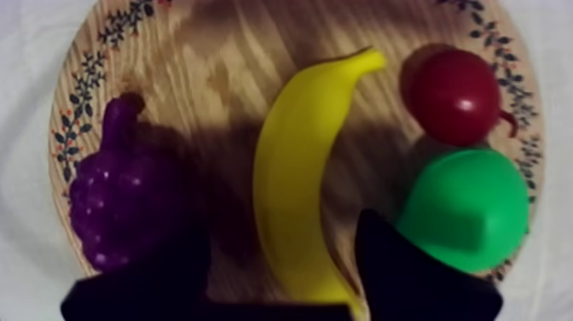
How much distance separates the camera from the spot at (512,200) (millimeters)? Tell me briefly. Looks like 123 mm.
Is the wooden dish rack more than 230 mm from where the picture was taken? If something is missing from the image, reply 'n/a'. n/a
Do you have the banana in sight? Yes.
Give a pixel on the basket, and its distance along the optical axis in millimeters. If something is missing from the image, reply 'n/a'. n/a
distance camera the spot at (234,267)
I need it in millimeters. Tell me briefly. Around 185 mm.
